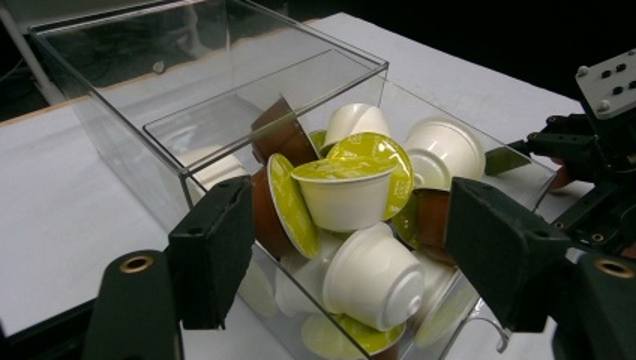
Distance (the point at (579,234), the point at (83,291)) (millimeters):
335
measured distance the point at (630,186) to the point at (614,195) (millimeters):
12
the point at (227,341) depth value (millimeters):
210
Euclidean distance the point at (630,194) to the point at (107,258) (millimeters):
370
range to the point at (630,194) (millimeters):
219
